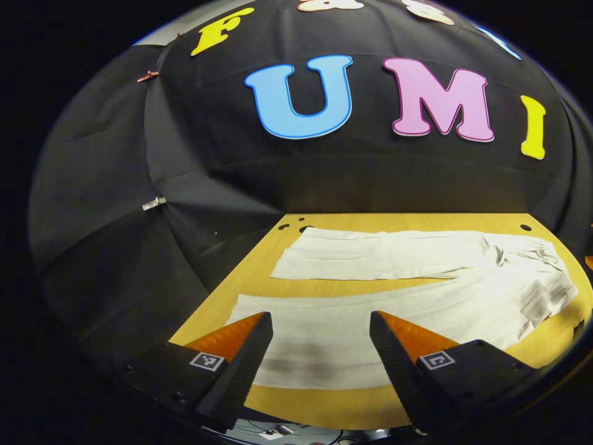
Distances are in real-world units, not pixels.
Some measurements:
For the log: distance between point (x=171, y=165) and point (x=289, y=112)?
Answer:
Approx. 0.512 meters
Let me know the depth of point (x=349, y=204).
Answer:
Approx. 0.663 meters
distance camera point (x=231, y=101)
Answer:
Approx. 0.512 meters
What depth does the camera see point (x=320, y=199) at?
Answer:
Approx. 0.690 meters
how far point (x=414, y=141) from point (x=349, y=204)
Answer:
Approx. 0.323 meters
